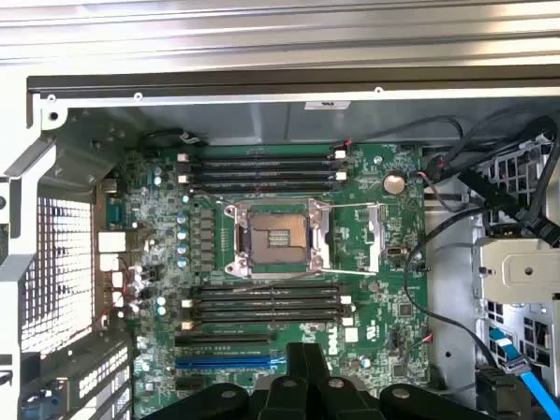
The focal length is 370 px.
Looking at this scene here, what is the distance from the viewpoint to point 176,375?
0.349 meters

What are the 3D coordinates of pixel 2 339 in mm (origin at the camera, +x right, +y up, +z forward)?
(-156, -73, 201)

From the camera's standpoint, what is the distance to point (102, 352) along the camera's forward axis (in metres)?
0.297

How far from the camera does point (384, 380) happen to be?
0.350m

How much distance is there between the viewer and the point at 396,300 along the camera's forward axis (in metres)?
0.356

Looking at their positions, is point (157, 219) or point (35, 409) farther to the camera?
point (157, 219)

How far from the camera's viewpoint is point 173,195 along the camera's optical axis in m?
0.359

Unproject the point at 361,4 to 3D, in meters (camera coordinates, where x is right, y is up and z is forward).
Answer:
(0.085, 0.213, 0.384)

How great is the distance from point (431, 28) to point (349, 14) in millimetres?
85

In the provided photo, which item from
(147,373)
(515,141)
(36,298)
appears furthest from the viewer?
(147,373)

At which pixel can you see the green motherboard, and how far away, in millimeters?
[375, 267], 309 millimeters

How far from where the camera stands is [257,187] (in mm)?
358

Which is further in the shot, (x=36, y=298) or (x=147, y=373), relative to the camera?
(x=147, y=373)

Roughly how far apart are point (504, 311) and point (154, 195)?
346 mm

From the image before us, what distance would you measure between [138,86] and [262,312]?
230 millimetres

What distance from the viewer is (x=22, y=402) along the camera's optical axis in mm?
205

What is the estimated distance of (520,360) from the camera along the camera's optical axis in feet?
0.787

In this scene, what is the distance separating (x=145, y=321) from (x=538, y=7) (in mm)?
507
